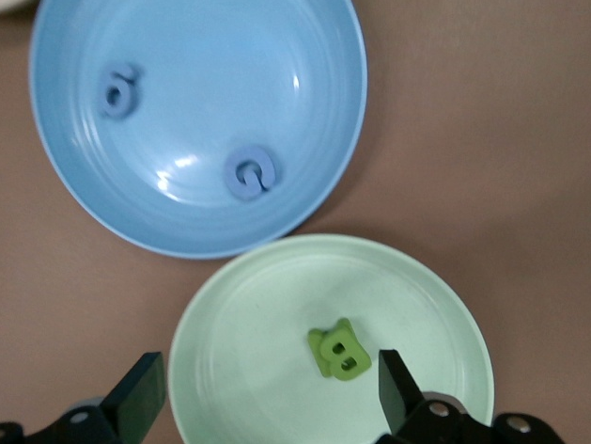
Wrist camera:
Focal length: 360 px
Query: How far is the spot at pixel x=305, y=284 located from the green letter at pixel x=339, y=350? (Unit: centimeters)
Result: 4.6 cm
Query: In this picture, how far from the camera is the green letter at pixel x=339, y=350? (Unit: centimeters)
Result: 22.6 cm
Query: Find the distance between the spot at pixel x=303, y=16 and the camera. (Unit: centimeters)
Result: 21.1 cm
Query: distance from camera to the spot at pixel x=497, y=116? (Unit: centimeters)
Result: 21.5 cm
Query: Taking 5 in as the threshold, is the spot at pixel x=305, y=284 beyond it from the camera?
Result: yes
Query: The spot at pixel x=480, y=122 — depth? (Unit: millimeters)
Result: 216 mm
